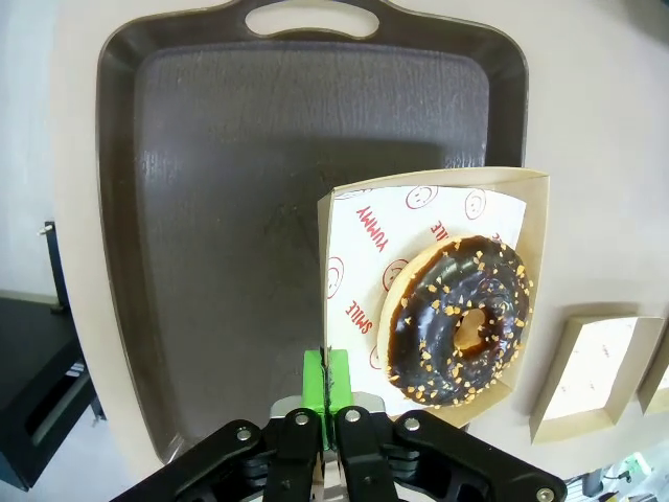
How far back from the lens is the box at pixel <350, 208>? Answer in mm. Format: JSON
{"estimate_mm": 142}

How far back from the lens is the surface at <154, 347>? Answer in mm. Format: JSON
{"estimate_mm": 289}

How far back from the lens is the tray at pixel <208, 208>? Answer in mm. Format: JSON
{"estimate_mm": 257}

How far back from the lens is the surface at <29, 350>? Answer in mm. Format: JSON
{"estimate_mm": 845}

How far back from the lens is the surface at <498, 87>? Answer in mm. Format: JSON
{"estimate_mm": 229}

